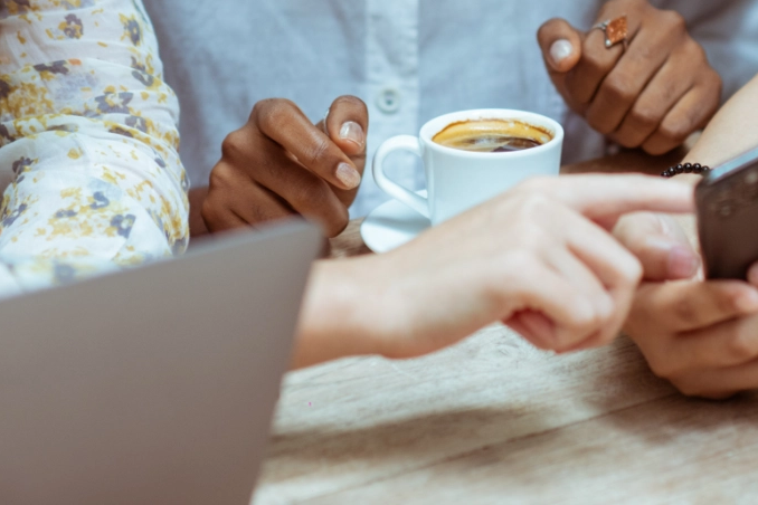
- For this image, determine the depth of the white ceramic cup at (466, 165). Answer in centimeters. Round it.
- approx. 74cm
- How long is the white ceramic cup at (466, 165) from one end to the other? Answer in centimeters. Round it.
- approx. 11cm
